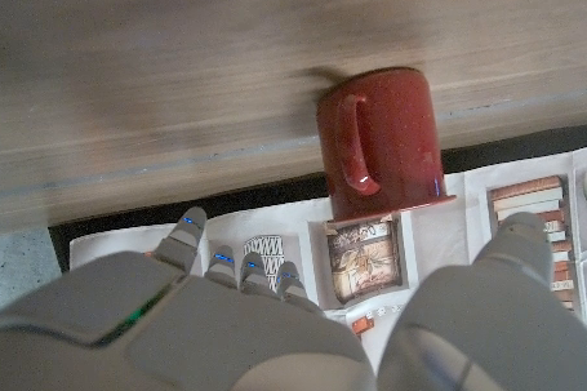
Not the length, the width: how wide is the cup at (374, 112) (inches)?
2.8 inches

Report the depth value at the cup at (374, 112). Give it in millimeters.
168 millimeters

